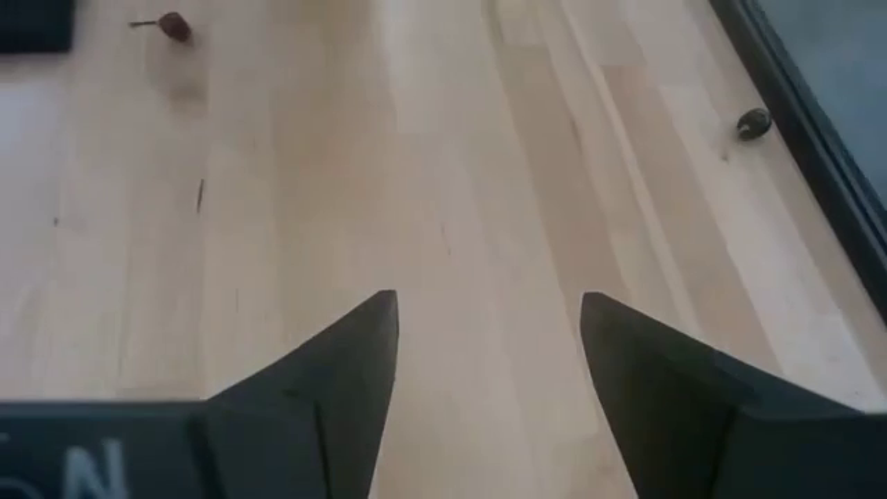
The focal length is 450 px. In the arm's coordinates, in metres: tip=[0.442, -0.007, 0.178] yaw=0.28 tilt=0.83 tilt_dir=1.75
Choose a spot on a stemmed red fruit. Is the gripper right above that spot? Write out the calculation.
Stemmed red fruit: at (172, 22)
Going straight down, the gripper lands at: (426, 413)
Gap right in the image ≈ -0.205 m
Gap up in the image ≈ 0.279 m
Image right, in the arm's axes = (cos(yaw), sin(yaw)) = (cos(0.28), sin(0.28)) = (0.961, 0.276)
Image up, in the arm's axes = (-sin(yaw), cos(yaw)) = (-0.276, 0.961)
Move = gap right × image right + gap up × image up = -0.205 × (0.961, 0.276) + 0.279 × (-0.276, 0.961) = (-0.274, 0.212) m
New position = tip + move = (0.442, -0.007) + (-0.274, 0.212) = (0.168, 0.205) m
Distance to move = √((-0.274)² + 0.212²) = 0.346 m
Lined up (within 0.02 m)? 0.346 ≥ 0.02, so no
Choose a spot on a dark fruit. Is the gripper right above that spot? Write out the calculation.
Dark fruit: at (751, 124)
Going straight down, the gripper lands at: (426, 413)
Gap right in the image ≈ 0.267 m
Gap up in the image ≈ 0.228 m
Image right, in the arm's axes = (cos(yaw), sin(yaw)) = (cos(0.28), sin(0.28)) = (0.961, 0.276)
Image up, in the arm's axes = (-sin(yaw), cos(yaw)) = (-0.276, 0.961)
Move = gap right × image right + gap up × image up = 0.267 × (0.961, 0.276) + 0.228 × (-0.276, 0.961) = (0.194, 0.293) m
New position = tip + move = (0.442, -0.007) + (0.194, 0.293) = (0.636, 0.286) m
Distance to move = √(0.194² + 0.293²) = 0.351 m
Lined up (within 0.02 m)? 0.351 ≥ 0.02, so no
